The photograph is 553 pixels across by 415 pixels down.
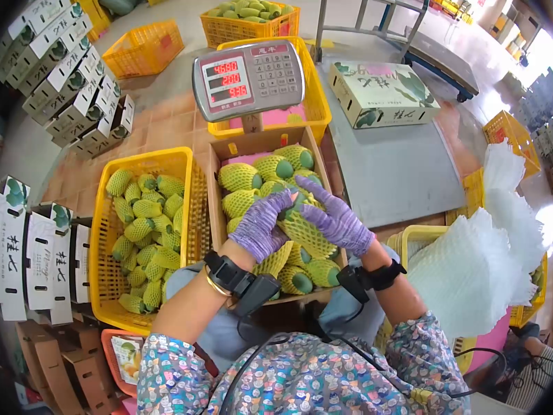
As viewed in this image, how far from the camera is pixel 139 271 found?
0.690 m

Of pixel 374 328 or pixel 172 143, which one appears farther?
pixel 172 143

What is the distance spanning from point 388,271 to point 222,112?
439mm

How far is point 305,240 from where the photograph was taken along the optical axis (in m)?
0.316

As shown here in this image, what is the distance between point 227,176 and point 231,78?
24.2 centimetres

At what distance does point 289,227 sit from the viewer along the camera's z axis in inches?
12.10

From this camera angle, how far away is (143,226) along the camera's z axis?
0.675 m

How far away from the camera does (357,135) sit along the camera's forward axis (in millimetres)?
728

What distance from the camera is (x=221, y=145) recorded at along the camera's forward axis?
0.547m

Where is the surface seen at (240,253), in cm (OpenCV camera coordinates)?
(-4.7, 6.1, 27.0)

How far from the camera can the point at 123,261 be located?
2.156 feet

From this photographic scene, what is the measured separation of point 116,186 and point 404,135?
1150 mm

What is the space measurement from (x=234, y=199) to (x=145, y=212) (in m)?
0.427

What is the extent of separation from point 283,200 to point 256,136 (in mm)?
341

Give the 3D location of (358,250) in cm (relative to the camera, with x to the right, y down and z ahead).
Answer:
(11.7, 6.1, 28.1)

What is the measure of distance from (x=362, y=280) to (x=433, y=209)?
632 mm

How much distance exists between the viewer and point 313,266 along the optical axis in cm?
45.1

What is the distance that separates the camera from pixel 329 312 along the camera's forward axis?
1.531 feet

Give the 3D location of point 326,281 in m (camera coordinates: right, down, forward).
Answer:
(0.107, 0.159, 0.429)
